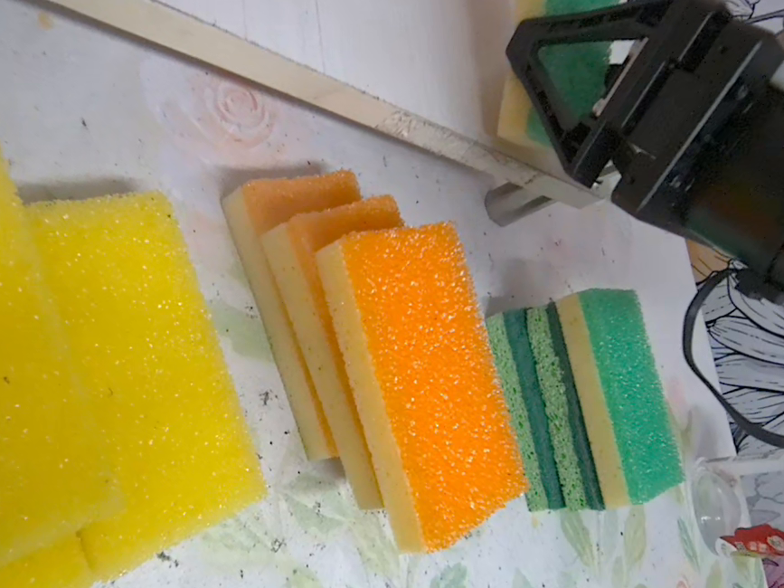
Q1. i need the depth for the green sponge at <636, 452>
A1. 33.9 cm from the camera.

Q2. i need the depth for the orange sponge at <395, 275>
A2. 23.6 cm from the camera.

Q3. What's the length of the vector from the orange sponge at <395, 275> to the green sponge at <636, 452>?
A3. About 19.6 cm apart.

